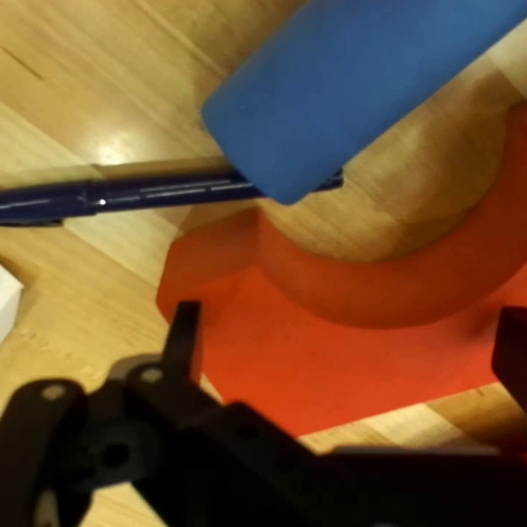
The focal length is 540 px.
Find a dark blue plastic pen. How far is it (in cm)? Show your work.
Position in the image: (38, 206)
Edges: (87, 180), (91, 215)
Size in pixels = sqrt((91 - 87)^2 + (215 - 180)^2) = 35 px
True size ≈ 1.1 cm
Depth = focal length * true size / size in pixels = 540 * 1.1 / 35 = 17.0 cm
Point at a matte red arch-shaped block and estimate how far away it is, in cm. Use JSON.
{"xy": [344, 341], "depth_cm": 16.3}
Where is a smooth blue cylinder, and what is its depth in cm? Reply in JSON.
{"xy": [360, 57], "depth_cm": 11.9}
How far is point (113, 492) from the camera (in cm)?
28.2
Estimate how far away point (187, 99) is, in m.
0.16
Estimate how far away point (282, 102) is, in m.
0.13
